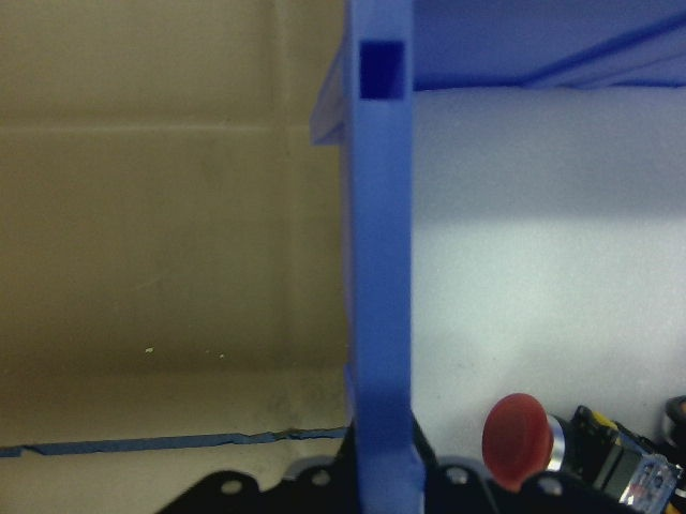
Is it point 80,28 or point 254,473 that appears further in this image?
point 254,473

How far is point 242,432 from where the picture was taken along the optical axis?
380mm

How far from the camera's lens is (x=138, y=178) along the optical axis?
335 millimetres

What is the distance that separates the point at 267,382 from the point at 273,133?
0.601 ft

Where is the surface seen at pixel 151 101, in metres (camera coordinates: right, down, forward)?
(-0.129, -0.102, 0.326)

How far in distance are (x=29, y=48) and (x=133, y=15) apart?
6.9 cm

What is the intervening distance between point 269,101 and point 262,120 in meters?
0.01

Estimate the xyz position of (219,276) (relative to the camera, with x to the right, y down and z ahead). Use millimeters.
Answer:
(-91, 15, 354)

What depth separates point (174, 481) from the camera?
1.257 ft

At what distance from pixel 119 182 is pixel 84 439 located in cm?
19.5

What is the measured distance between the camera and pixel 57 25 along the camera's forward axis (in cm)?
31.2

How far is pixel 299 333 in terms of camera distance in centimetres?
36.8

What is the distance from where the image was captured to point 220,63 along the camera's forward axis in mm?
325

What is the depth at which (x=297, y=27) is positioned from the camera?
325 millimetres

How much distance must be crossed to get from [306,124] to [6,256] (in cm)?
22.4

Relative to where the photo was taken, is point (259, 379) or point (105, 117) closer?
point (105, 117)

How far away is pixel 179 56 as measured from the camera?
0.32m

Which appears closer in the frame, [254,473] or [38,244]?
[38,244]

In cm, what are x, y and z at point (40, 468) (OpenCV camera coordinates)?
(-23.2, 16.0, 37.1)

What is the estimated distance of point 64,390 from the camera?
0.36 metres
